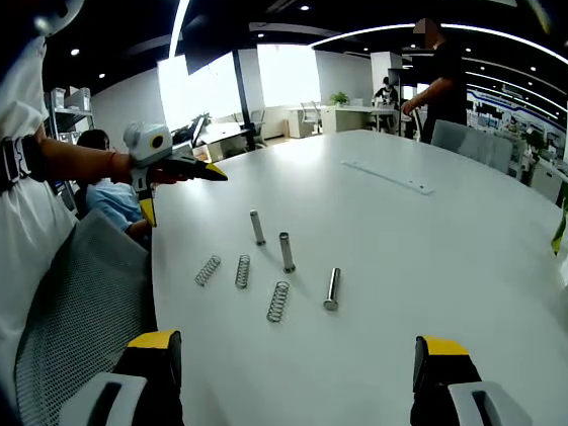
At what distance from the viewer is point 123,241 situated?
0.31 metres

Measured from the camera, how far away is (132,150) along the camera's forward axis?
286 mm

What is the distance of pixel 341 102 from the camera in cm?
405.3

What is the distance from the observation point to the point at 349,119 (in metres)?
3.70

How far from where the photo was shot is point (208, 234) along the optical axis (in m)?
0.39

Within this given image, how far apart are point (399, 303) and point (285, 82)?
504.7 centimetres

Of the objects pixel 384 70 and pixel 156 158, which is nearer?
pixel 156 158

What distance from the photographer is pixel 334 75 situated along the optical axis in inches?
179.23

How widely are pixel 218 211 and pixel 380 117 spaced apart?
424.8 cm

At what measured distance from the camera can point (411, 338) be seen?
16.6cm

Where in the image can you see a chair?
[70,312]

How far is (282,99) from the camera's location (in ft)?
14.39

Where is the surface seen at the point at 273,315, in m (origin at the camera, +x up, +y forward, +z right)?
(-0.115, 0.222, -0.012)

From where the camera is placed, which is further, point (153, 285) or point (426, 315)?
point (153, 285)

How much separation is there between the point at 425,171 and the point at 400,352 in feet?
1.89

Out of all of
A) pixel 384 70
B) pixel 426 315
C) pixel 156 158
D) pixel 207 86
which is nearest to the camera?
pixel 426 315

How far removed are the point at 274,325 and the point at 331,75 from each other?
575.9 centimetres

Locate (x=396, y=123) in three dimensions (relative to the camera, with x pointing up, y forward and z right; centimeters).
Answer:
(185.4, 363.8, 221.6)
